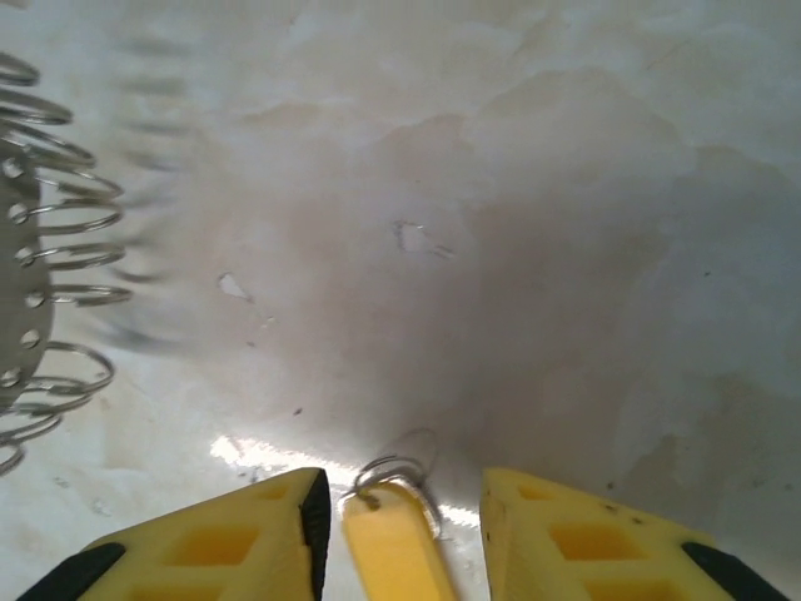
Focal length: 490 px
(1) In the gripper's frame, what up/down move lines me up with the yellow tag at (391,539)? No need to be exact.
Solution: Move 3 cm down.
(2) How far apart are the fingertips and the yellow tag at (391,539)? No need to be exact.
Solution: The yellow tag at (391,539) is 4 cm away.
